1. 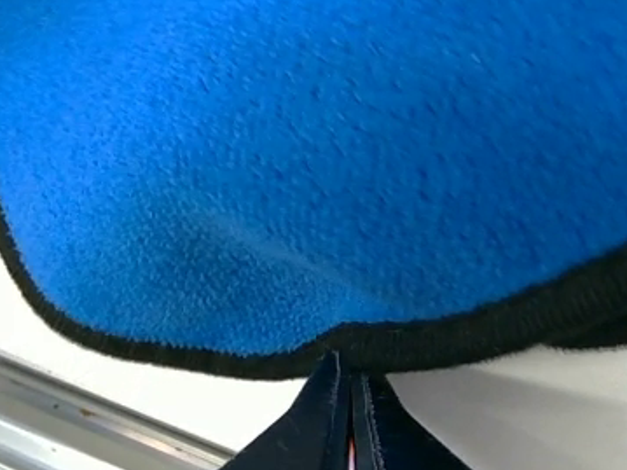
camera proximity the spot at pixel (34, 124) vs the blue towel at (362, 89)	the blue towel at (362, 89)
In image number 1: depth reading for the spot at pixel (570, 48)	0.103 m
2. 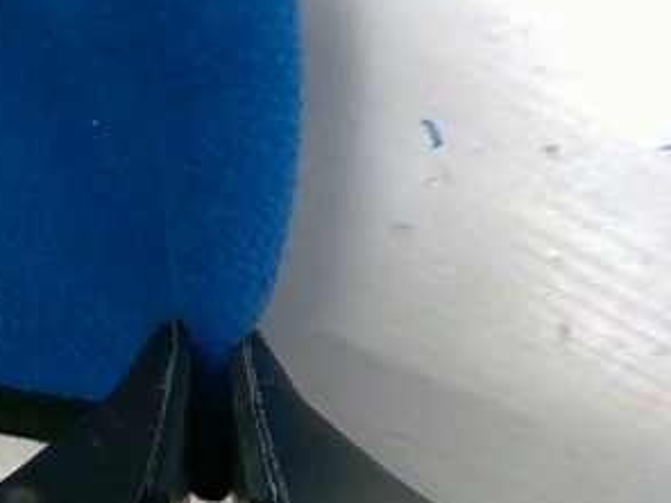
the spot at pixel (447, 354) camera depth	0.165 m
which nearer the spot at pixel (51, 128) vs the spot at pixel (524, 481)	the spot at pixel (51, 128)
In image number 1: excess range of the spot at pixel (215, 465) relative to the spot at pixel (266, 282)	0.049 m
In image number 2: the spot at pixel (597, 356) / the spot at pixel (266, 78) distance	0.076 m
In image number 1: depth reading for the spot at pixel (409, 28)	0.112 m
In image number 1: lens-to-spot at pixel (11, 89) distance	0.149 m
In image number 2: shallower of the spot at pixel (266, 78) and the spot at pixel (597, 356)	the spot at pixel (266, 78)
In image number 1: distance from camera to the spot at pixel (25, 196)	0.147 m
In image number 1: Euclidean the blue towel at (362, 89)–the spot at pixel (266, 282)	0.040 m
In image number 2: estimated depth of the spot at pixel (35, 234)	0.152 m
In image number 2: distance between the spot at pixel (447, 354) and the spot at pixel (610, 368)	0.028 m
